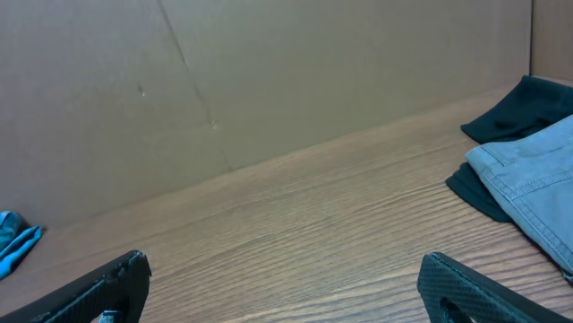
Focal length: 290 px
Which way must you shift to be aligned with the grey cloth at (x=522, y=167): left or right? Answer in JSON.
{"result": "right"}

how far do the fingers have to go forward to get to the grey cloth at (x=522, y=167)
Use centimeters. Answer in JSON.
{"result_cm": 22.3}

